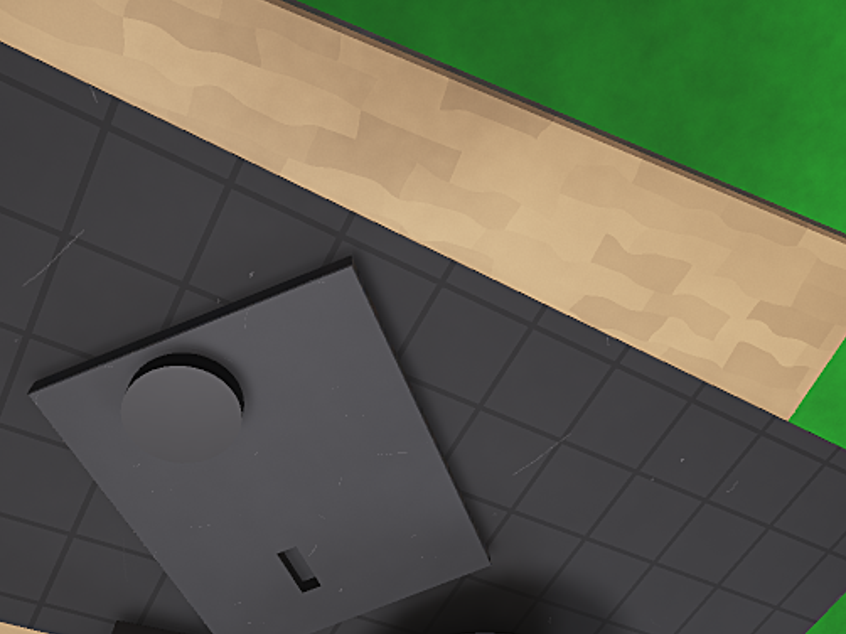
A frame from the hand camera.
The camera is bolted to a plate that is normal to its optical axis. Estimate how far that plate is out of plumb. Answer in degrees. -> 63
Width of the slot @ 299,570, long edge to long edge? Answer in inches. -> 0.4
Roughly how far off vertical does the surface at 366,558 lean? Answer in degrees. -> 90
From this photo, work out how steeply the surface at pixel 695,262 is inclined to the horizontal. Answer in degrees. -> 0
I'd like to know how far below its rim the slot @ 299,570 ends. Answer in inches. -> 0.3
